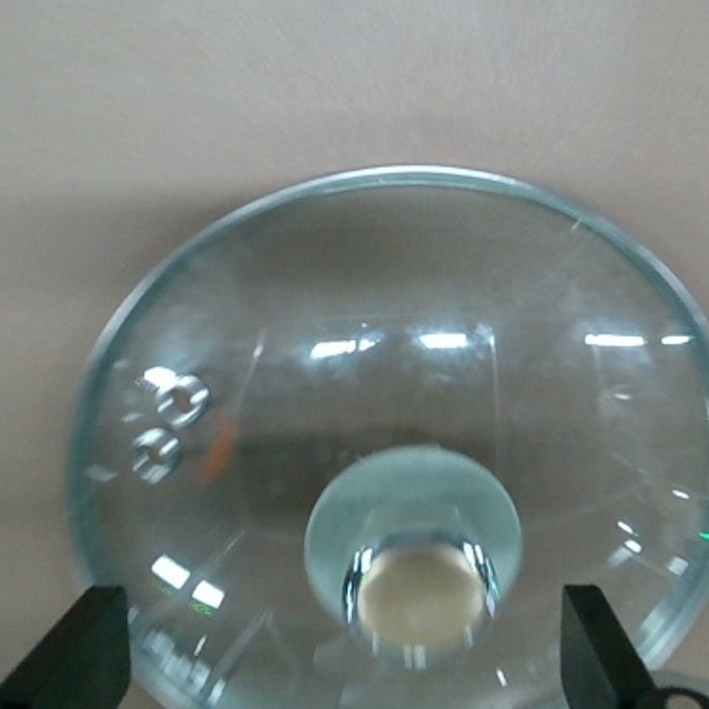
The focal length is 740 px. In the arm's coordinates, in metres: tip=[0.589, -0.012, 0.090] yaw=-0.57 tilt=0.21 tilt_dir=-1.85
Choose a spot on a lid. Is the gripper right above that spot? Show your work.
Lid: at (405, 451)
Where the gripper would land: (346, 417)
Error right in the image: about 0.020 m
Error up in the image: about -0.009 m
Image right, in the arm's axes = (cos(yaw), sin(yaw)) = (cos(-0.57), sin(-0.57)) = (0.842, -0.540)
Image up, in the arm's axes = (-sin(yaw), cos(yaw)) = (0.540, 0.842)
Move = error right * image right + error up * image up = 0.020 * (0.842, -0.540) + (-0.009) * (0.540, 0.842) = (0.012, -0.018) m
Goal = tip + move = (0.589, -0.012) + (0.012, -0.018) = (0.601, -0.030) m
Distance to move = sqrt(0.012^2 + (-0.018)^2) = 0.022 m
Lined up (within 0.02 m)? 0.022 >= 0.02, so no
